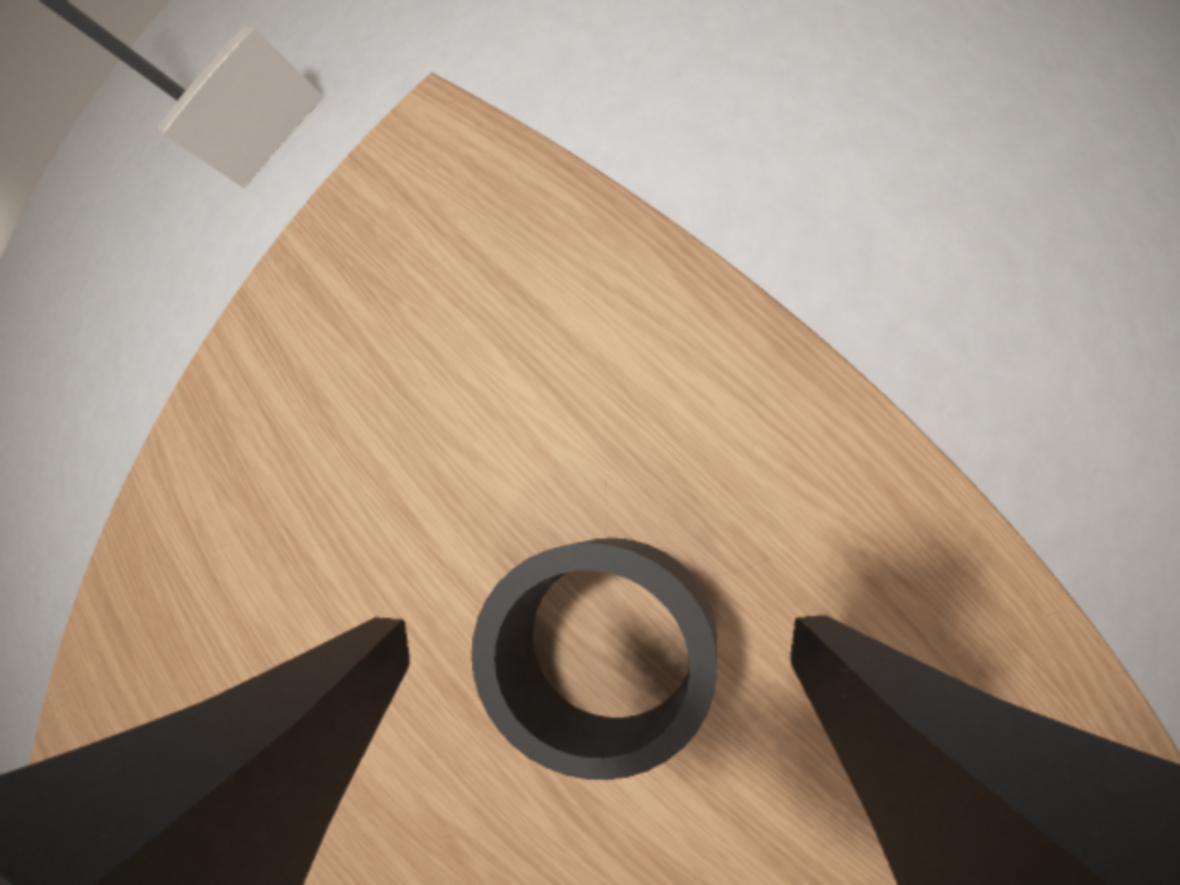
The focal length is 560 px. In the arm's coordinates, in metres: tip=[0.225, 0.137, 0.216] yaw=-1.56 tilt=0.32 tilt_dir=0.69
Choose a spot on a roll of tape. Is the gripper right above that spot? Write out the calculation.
Roll of tape: at (548, 712)
Going straight down, the gripper lands at: (654, 584)
Gap right in the image: about -0.045 m
Gap up in the image: about -0.057 m
Image right, in the arm's axes = (cos(yaw), sin(yaw)) = (cos(-1.56), sin(-1.56)) = (0.011, -1.000)
Image up, in the arm's axes = (-sin(yaw), cos(yaw)) = (1.000, 0.011)
Move = gap right * image right + gap up * image up = -0.045 * (0.011, -1.000) + (-0.057) * (1.000, 0.011) = (-0.057, 0.044) m
New position = tip + move = (0.225, 0.137) + (-0.057, 0.044) = (0.168, 0.181) m
Length of the move = sqrt((-0.057)^2 + 0.044^2) = 0.072 m
Lined up (within 0.02 m)? 0.072 >= 0.02, so no
